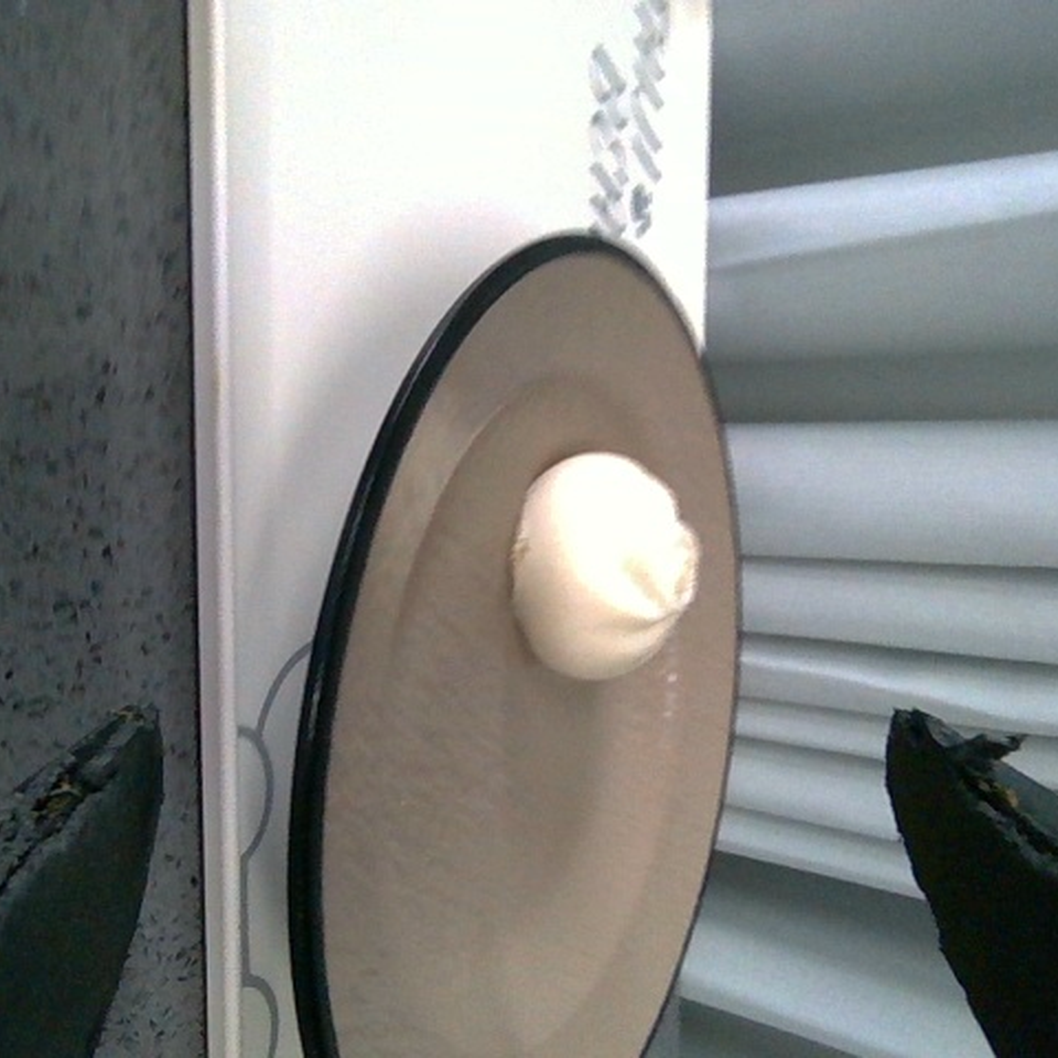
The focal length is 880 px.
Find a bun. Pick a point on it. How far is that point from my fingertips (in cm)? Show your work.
Where the fingertips would meet: at (506, 736), depth ≈ 10.0 cm
Bun: at (607, 563), depth ≈ 21.1 cm
Ahead = object depth − fingertip depth = 21.1 − 10.0 = 11.1 cm
Right of the fingertips ≈ 3.3 cm
Down from the fingertips ≈ -1.7 cm
Straight-line distance = √(ahead² + right² + down²) = √(11.1² + 3.3² + (-1.7)²) = 11.7 cm
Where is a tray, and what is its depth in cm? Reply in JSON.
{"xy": [371, 265], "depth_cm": 21.4}
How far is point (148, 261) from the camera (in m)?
0.16
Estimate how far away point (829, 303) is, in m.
0.40
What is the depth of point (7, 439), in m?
0.14
